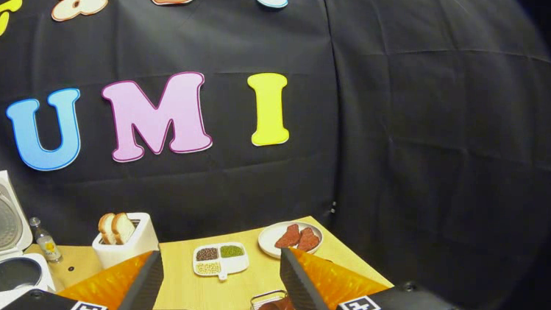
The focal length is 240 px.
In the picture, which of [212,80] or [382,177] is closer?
[212,80]

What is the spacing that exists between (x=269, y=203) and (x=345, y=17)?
1.034 m

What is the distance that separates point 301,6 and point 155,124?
886mm

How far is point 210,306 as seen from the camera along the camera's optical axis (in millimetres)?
431

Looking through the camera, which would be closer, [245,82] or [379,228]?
[245,82]

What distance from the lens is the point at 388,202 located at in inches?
35.78

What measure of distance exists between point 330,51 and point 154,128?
0.862 meters

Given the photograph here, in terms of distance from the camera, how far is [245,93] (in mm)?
839

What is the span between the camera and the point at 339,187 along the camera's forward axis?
111.0cm

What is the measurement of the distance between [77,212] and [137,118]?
471mm

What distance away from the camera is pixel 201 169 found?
81.1 cm

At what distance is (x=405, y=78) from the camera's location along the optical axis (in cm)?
78.8

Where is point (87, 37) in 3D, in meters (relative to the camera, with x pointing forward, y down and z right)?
(0.525, -0.477, -0.619)

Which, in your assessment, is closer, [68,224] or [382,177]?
[68,224]

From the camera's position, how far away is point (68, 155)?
0.573m

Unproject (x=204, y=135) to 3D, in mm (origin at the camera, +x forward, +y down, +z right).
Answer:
(795, -79, -247)

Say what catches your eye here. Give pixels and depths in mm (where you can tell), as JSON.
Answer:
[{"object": "small bottle", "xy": [44, 238], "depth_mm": 412}, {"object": "white rice cooker", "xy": [0, 279]}]

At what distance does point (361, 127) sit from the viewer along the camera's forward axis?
99.3cm
